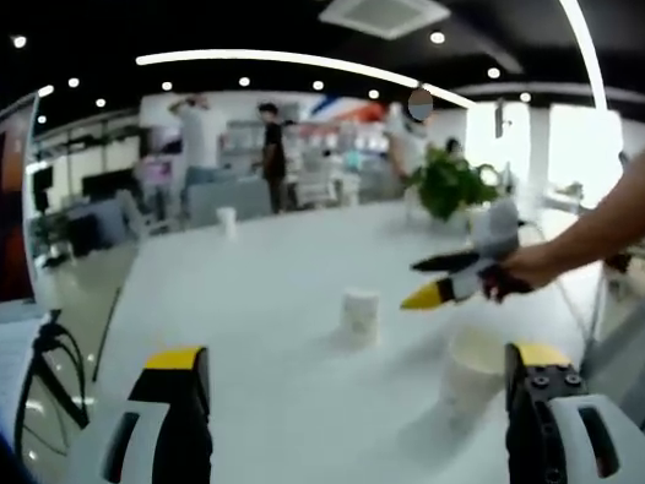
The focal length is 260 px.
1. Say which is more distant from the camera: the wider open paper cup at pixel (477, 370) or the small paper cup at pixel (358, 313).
small paper cup
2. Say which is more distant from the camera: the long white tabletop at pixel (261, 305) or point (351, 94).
point (351, 94)
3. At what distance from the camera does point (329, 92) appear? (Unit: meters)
4.986
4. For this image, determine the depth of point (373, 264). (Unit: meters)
0.667
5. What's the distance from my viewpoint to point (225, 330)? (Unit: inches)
16.3
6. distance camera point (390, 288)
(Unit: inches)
21.2
